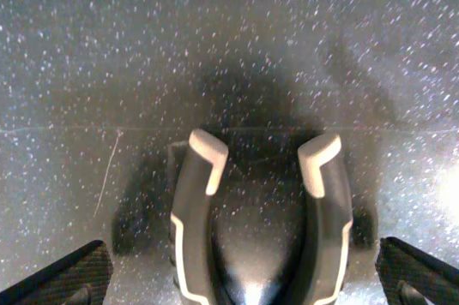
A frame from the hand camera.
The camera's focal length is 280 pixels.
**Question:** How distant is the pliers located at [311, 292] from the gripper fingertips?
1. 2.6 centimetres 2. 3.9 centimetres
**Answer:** 1

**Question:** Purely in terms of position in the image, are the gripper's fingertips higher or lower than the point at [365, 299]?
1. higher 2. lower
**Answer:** 1

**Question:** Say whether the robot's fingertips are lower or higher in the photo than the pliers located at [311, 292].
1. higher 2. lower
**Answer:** 1

